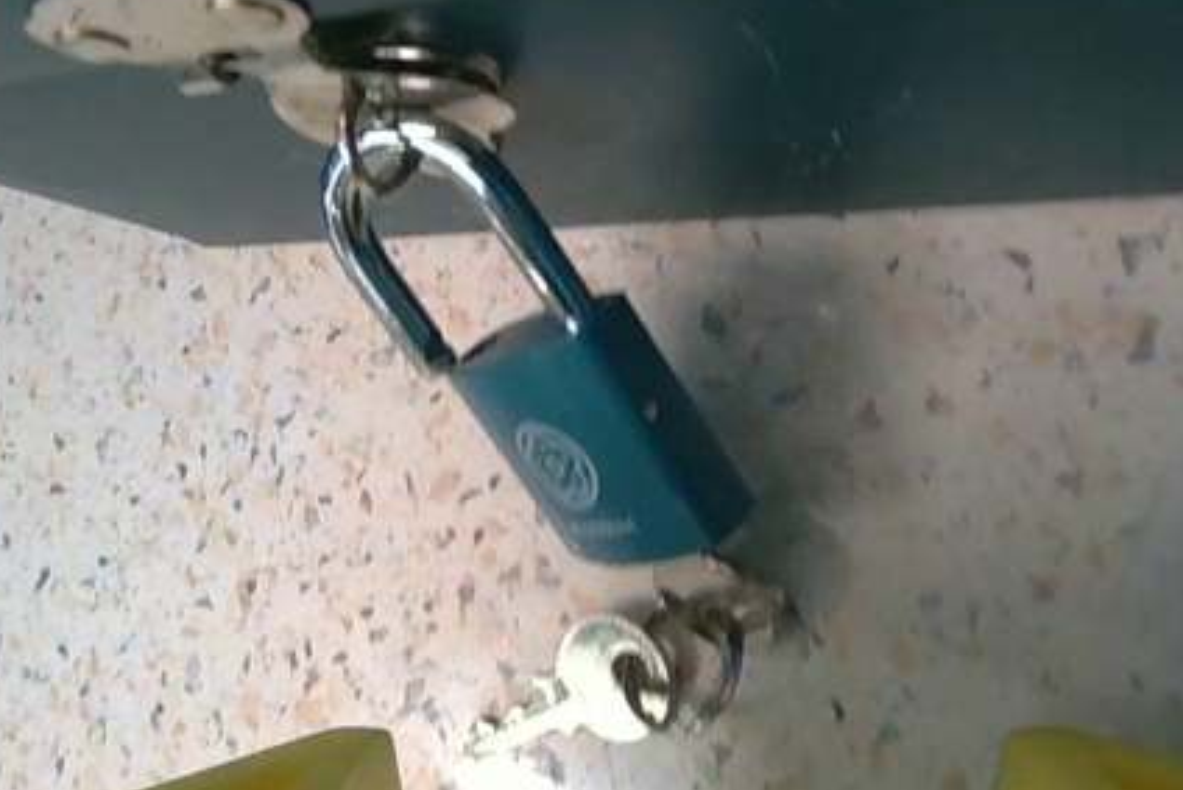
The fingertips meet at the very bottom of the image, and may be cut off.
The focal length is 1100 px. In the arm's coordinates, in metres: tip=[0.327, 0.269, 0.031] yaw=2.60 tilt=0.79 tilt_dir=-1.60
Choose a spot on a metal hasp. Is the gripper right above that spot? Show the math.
Metal hasp: at (174, 18)
Where the gripper would land: (788, 753)
Gap right in the image ≈ -0.015 m
Gap up in the image ≈ 0.053 m
Image right, in the arm's axes = (cos(yaw), sin(yaw)) = (cos(2.60), sin(2.60)) = (-0.857, 0.516)
Image up, in the arm's axes = (-sin(yaw), cos(yaw)) = (-0.516, -0.857)
Move = gap right × image right + gap up × image up = -0.015 × (-0.857, 0.516) + 0.053 × (-0.516, -0.857) = (-0.014, -0.053) m
Target = tip + move = (0.327, 0.269) + (-0.014, -0.053) = (0.313, 0.216) m
Length of the move = √((-0.014)² + (-0.053)²) = 0.055 m
Lined up (within 0.02 m)? 0.055 ≥ 0.02, so no
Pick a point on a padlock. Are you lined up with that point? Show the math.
Padlock: at (606, 450)
Where the gripper would land: (788, 753)
Gap right in the image ≈ -0.005 m
Gap up in the image ≈ 0.028 m
Image right, in the arm's axes = (cos(yaw), sin(yaw)) = (cos(2.60), sin(2.60)) = (-0.857, 0.516)
Image up, in the arm's axes = (-sin(yaw), cos(yaw)) = (-0.516, -0.857)
Move = gap right × image right + gap up × image up = -0.005 × (-0.857, 0.516) + 0.028 × (-0.516, -0.857) = (-0.010, -0.027) m
Target = tip + move = (0.327, 0.269) + (-0.010, -0.027) = (0.317, 0.242) m
Length of the move = √((-0.010)² + (-0.027)²) = 0.029 m
Lined up (within 0.02 m)? 0.029 ≥ 0.02, so no
